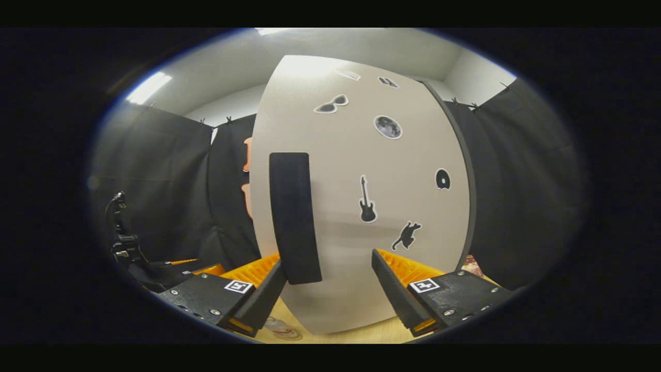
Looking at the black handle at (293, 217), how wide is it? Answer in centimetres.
3.3 cm

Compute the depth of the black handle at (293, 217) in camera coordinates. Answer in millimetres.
119 mm

